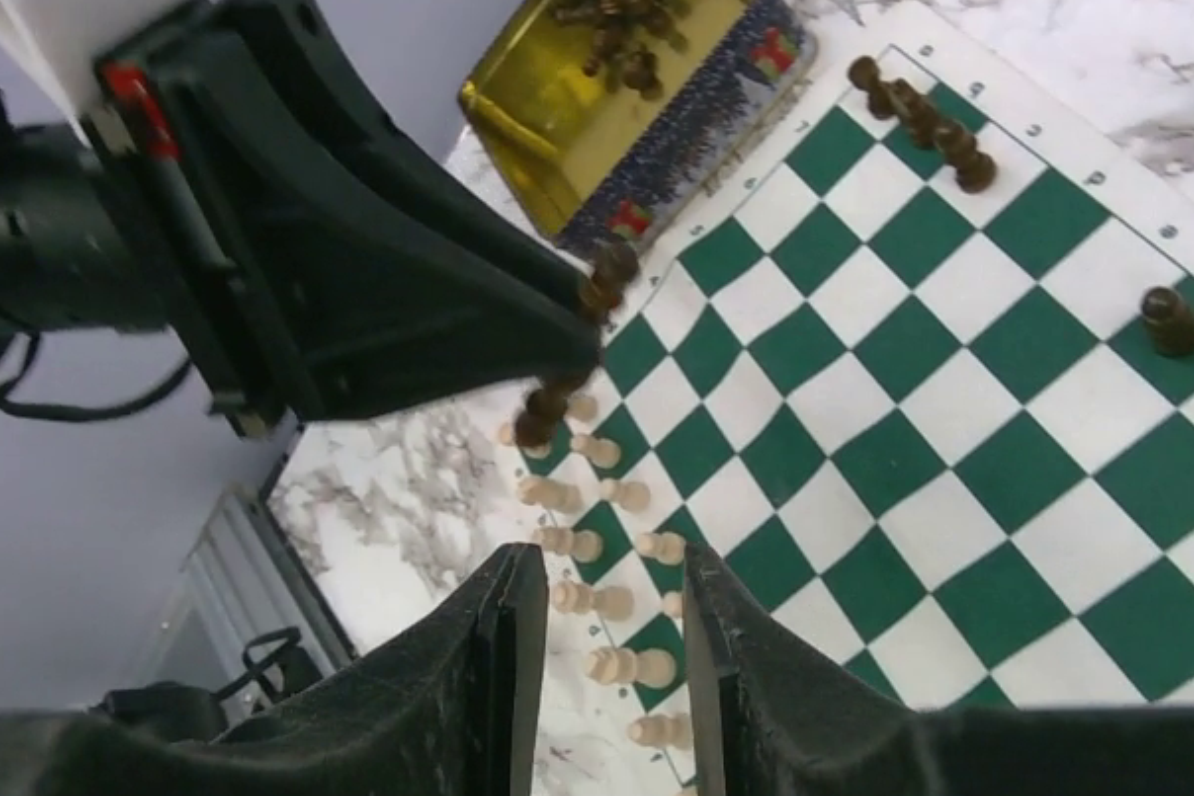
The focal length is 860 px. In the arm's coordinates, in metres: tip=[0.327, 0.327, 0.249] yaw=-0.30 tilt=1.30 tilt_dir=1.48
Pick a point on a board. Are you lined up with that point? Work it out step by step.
Board: at (983, 486)
Where the gripper would land if lowered vertically: (999, 671)
Gap right in the image ≈ 0.005 m
Gap up in the image ≈ 0.072 m
Image right, in the arm's axes = (cos(yaw), sin(yaw)) = (cos(-0.30), sin(-0.30)) = (0.955, -0.296)
Image up, in the arm's axes = (-sin(yaw), cos(yaw)) = (0.296, 0.955)
Move = gap right × image right + gap up × image up = 0.005 × (0.955, -0.296) + 0.072 × (0.296, 0.955) = (0.026, 0.067) m
Target = tip + move = (0.327, 0.327) + (0.026, 0.067) = (0.353, 0.394) m
Distance to move = √(0.026² + 0.067²) = 0.072 m
Lined up (within 0.02 m)? 0.072 ≥ 0.02, so no
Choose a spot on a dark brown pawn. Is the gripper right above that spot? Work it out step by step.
Dark brown pawn: at (959, 149)
Where the gripper would land if lowered vertically: (999, 671)
Gap right in the image ≈ 0.025 m (as if seen from straight overhead; perspective puts the point's pixel left of the landing spot)
Gap up in the image ≈ 0.203 m
Image right, in the arm's axes = (cos(yaw), sin(yaw)) = (cos(-0.30), sin(-0.30)) = (0.955, -0.296)
Image up, in the arm's axes = (-sin(yaw), cos(yaw)) = (0.296, 0.955)
Move = gap right × image right + gap up × image up = 0.025 × (0.955, -0.296) + 0.203 × (0.296, 0.955) = (0.084, 0.186) m
Target = tip + move = (0.327, 0.327) + (0.084, 0.186) = (0.411, 0.513) m
Distance to move = √(0.084² + 0.186²) = 0.204 m
Lined up (within 0.02 m)? 0.204 ≥ 0.02, so no
